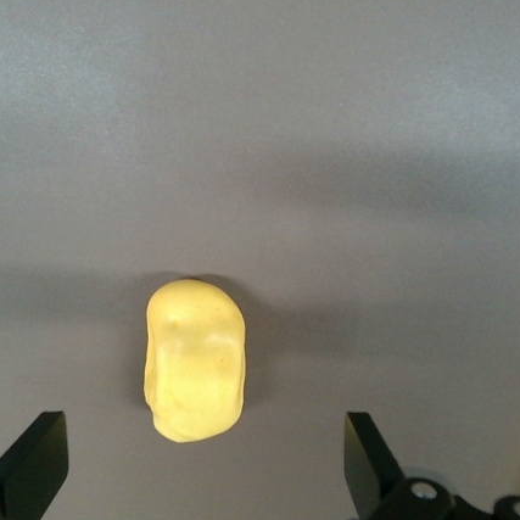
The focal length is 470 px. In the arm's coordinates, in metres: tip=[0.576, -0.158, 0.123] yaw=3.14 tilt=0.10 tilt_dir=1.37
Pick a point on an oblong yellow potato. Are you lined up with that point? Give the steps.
Oblong yellow potato: at (196, 356)
Where the gripper would land: (219, 355)
Gap right in the picture: about -0.012 m
Gap up in the picture: about 0.001 m
Picture right, in the arm's axes = (cos(yaw), sin(yaw)) = (cos(3.14), sin(3.14)) = (-1.000, 0.002)
Picture up, in the arm's axes = (-sin(yaw), cos(yaw)) = (-0.002, -1.000)
Move = gap right * picture right + gap up * picture up = -0.012 * (-1.000, 0.002) + 0.001 * (-0.002, -1.000) = (0.012, -0.001) m
Goal = tip + move = (0.576, -0.158) + (0.012, -0.001) = (0.588, -0.159) m
Length of the move = sqrt(0.012^2 + (-0.001)^2) = 0.012 m
Lined up (within 0.02 m)? 0.012 < 0.02, so yes
